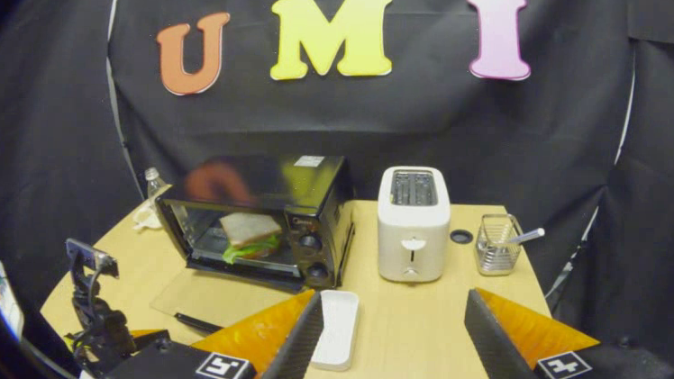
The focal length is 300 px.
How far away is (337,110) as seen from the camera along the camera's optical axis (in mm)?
799

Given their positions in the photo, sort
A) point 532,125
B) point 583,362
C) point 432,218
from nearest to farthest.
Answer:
point 583,362, point 432,218, point 532,125

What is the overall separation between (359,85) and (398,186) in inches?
15.51

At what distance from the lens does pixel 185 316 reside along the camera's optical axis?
410 mm

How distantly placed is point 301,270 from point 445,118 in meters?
0.57

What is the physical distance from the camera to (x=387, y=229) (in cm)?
44.7

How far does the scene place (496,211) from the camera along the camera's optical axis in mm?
640

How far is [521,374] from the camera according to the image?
59mm

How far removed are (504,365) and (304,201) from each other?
385 millimetres

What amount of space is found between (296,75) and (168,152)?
0.64 m

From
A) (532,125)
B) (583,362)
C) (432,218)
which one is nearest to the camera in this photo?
(583,362)

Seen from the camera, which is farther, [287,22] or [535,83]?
[287,22]

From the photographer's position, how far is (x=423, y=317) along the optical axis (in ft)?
1.35

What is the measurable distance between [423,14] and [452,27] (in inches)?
3.46

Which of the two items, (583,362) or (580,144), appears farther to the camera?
(580,144)

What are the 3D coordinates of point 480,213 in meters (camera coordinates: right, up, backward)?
(0.345, -0.069, -0.639)

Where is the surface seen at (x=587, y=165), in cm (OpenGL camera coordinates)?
(73.7, 8.1, -62.6)

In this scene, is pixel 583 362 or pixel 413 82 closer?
pixel 583 362

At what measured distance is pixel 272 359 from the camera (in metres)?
0.09

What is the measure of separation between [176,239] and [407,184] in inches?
18.76

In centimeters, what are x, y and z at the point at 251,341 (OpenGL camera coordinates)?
(-3.6, -6.7, -9.7)

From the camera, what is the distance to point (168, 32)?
76.1 centimetres

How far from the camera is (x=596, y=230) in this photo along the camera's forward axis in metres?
0.65
